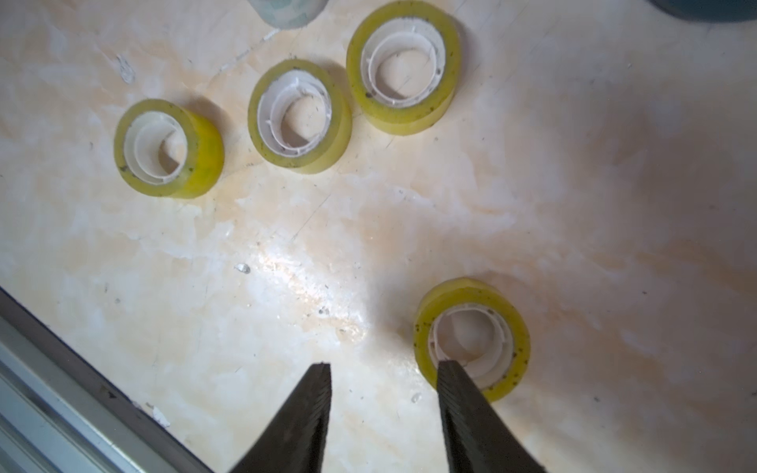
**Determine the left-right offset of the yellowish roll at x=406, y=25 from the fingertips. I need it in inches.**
right by 0.4 in

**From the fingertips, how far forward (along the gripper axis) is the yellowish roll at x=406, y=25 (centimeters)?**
8.0 cm

